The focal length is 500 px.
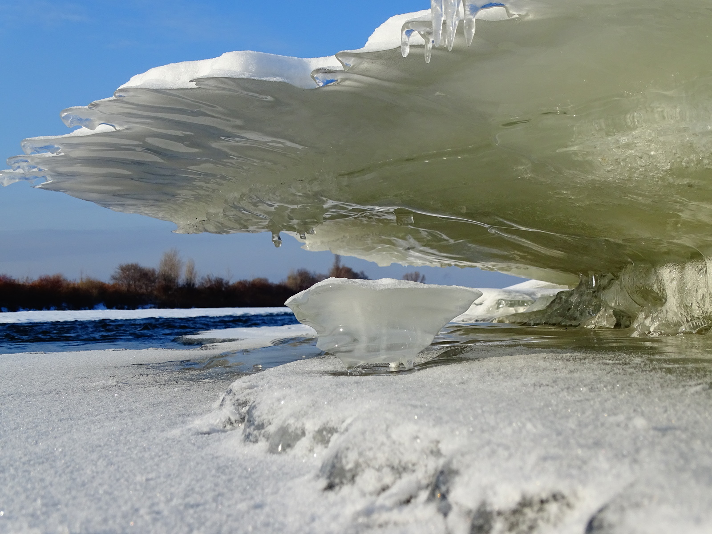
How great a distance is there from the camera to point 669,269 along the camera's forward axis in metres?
3.46

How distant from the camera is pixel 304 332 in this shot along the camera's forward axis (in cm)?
651

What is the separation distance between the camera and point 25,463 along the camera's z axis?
127 cm

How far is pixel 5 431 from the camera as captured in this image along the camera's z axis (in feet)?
5.25

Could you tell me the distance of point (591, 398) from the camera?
124cm

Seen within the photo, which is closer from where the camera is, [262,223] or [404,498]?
[404,498]

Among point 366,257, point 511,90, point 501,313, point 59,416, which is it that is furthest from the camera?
point 501,313

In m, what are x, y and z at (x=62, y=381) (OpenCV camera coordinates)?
(-1.57, 0.61, 2.68)

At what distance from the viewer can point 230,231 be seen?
15.5 ft

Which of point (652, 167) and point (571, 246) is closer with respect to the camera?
point (652, 167)

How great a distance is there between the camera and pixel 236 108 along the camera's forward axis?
98.2 inches

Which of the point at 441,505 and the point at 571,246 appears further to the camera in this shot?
the point at 571,246

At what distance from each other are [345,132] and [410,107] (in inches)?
17.8

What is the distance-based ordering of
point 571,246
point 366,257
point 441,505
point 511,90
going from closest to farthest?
point 441,505 → point 511,90 → point 571,246 → point 366,257

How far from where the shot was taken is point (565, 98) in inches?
82.8

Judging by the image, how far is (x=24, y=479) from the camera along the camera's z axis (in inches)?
46.2

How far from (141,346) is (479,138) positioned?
492 centimetres

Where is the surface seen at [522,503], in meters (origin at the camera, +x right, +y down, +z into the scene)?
(0.28, 0.40, 0.84)

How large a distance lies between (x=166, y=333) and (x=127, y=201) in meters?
4.51

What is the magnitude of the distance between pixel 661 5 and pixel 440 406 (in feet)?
5.00

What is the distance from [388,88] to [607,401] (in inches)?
61.9

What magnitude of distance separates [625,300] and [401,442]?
13.1 ft

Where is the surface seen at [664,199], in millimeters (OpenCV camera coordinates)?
(1530, -334, 2477)
